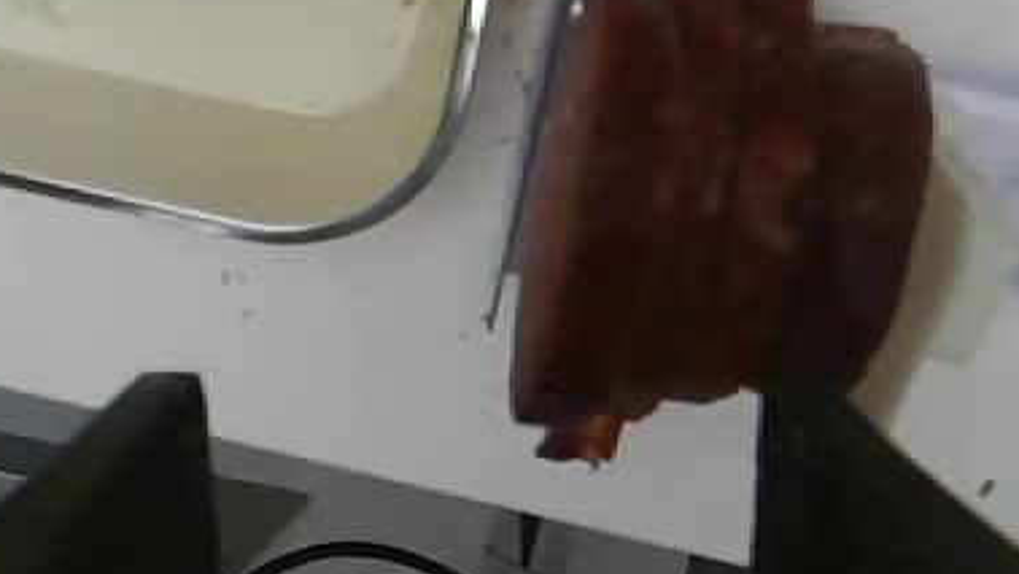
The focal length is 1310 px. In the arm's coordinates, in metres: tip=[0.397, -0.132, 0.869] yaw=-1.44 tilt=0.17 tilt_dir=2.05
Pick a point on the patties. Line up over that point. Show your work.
Patties: pixel (723, 200)
Where the gripper would land: (533, 276)
Offset right in the image ≈ 0.021 m
Offset up in the image ≈ 0.010 m
Image right, in the arm's axes = (cos(yaw), sin(yaw)) = (cos(-1.44), sin(-1.44)) = (0.130, -0.991)
Image up, in the arm's axes = (-sin(yaw), cos(yaw)) = (0.991, 0.130)
Move = offset right * image right + offset up * image up = 0.021 * (0.130, -0.991) + 0.010 * (0.991, 0.130) = (0.013, -0.020) m
New position = tip + move = (0.397, -0.132) + (0.013, -0.020) = (0.410, -0.152) m
Length of the move = sqrt(0.013^2 + (-0.020)^2) = 0.024 m
Lined up to begin with (within 0.02 m)? 0.024 >= 0.02, so no
